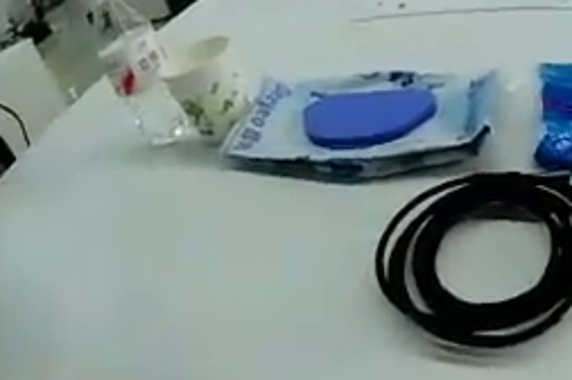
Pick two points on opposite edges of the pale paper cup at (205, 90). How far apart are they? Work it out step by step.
Actual size: about 6.0 cm
Edges: (178, 103), (242, 74)
Size in the image = sqrt((242 - 178)^2 + (103 - 74)^2) = 70 px
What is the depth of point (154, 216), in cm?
36.8
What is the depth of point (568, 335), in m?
0.200
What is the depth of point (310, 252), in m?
0.289
